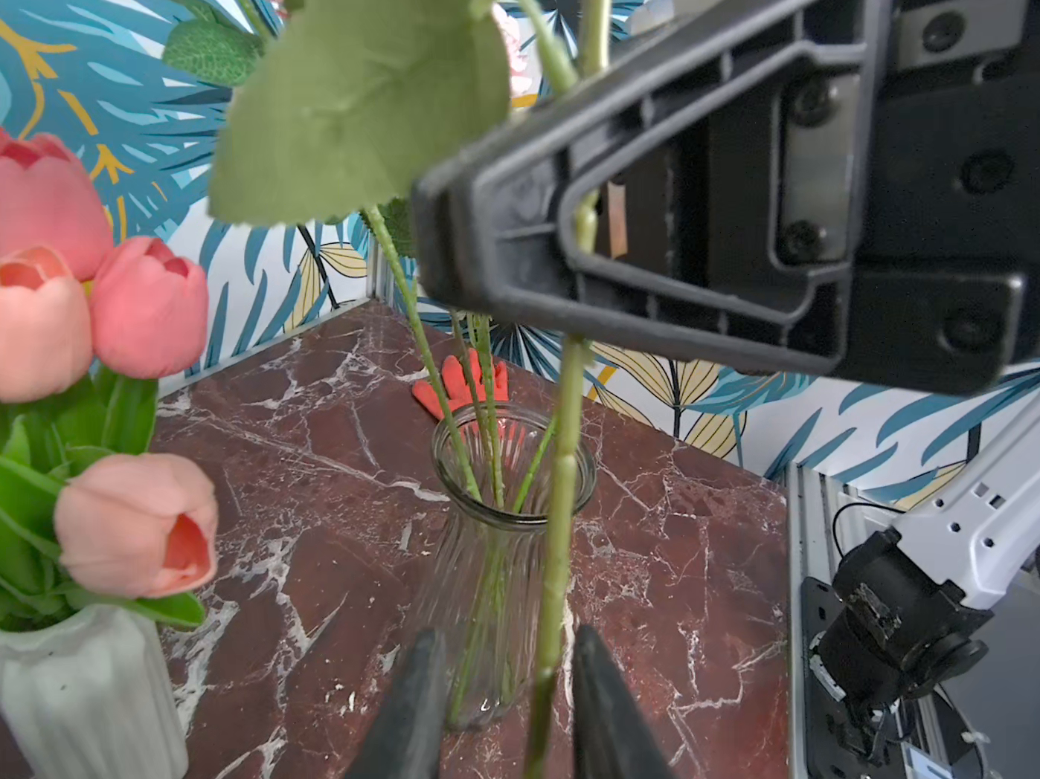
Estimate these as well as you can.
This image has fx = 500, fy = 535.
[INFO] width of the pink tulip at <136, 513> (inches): 1.6
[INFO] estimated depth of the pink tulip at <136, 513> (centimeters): 12.0
